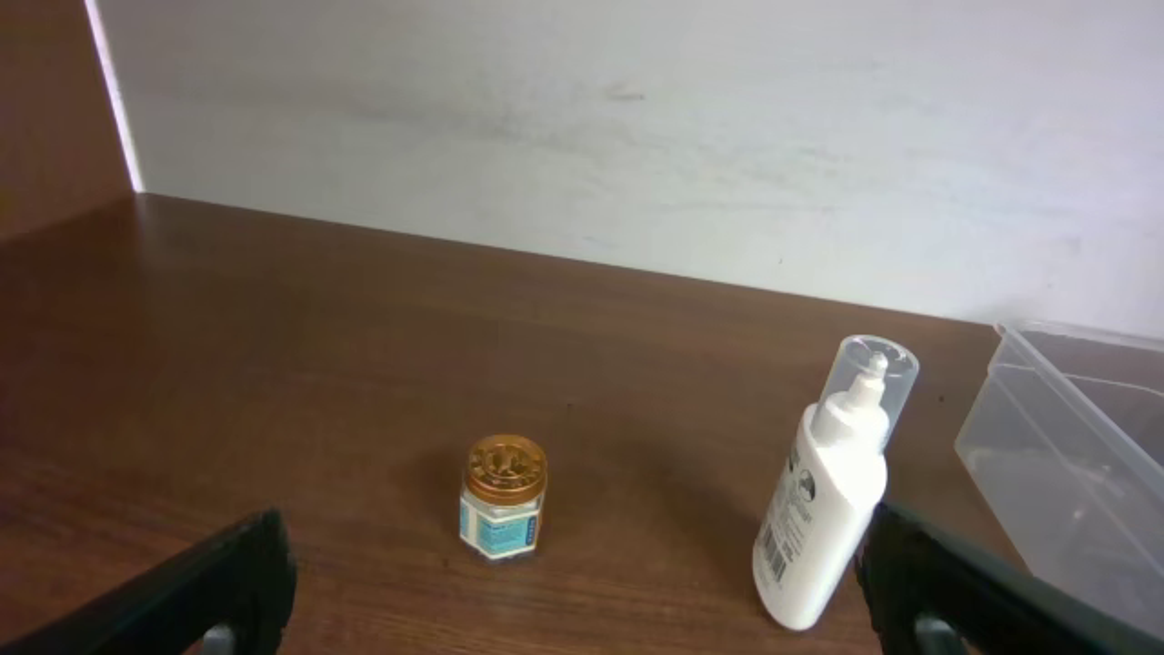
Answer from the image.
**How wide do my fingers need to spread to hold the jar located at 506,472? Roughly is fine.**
To fit around the jar located at 506,472, the fingers should spread 0.04 meters.

